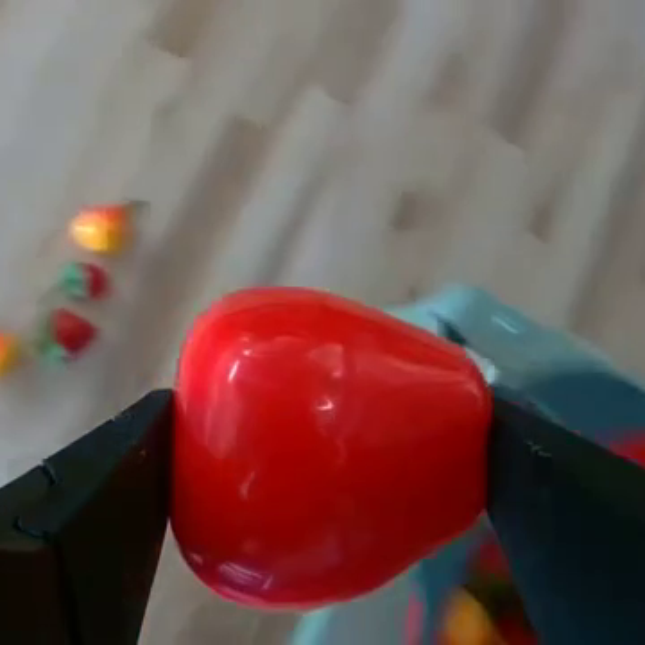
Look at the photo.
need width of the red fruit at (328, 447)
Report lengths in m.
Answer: 0.050 metres
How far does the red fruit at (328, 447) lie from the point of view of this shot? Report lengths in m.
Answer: 0.086 metres
